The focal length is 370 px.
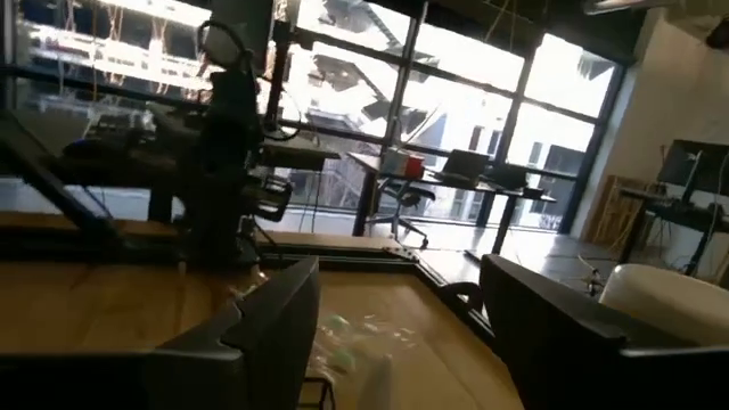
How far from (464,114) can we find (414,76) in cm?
70.6

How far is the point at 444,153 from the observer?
3.920 meters

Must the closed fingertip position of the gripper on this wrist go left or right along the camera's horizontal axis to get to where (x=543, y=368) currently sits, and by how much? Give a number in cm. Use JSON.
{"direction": "right", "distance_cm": 2.5}

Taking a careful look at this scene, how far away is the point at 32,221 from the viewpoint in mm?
541

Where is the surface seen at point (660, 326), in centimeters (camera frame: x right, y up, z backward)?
(18.7, -7.9, -23.6)

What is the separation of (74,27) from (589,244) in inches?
208.76

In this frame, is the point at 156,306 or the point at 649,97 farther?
the point at 649,97

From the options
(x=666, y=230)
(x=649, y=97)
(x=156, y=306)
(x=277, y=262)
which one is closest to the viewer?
(x=156, y=306)

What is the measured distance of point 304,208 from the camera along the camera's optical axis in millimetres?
3406

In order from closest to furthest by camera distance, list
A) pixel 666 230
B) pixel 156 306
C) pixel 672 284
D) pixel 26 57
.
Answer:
pixel 672 284 → pixel 156 306 → pixel 26 57 → pixel 666 230

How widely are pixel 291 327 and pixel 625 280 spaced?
27.3 centimetres

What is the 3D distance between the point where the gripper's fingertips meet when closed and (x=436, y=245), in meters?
3.284

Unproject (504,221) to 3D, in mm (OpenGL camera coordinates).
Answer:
(1097, -145, -3065)

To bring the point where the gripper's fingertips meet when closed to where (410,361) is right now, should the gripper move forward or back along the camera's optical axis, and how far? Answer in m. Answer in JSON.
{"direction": "forward", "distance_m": 0.348}

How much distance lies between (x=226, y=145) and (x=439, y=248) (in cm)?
293.2

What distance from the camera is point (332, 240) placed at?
76.3 cm

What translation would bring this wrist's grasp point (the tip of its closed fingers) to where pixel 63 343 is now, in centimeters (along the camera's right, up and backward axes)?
(-31.7, -11.9, -25.1)

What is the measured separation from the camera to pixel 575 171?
453.8cm

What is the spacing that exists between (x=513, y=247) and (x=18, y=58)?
13.529ft

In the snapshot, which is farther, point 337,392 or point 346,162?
point 346,162

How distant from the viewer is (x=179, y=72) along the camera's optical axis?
2.842 meters

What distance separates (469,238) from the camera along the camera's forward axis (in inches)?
145.04

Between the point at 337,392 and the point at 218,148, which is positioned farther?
the point at 218,148

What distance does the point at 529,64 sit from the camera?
12.826 feet

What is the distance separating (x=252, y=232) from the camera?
624 mm

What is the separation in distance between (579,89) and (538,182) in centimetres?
116.6

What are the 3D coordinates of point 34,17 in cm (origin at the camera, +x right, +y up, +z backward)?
(-225.5, 124.3, -243.2)
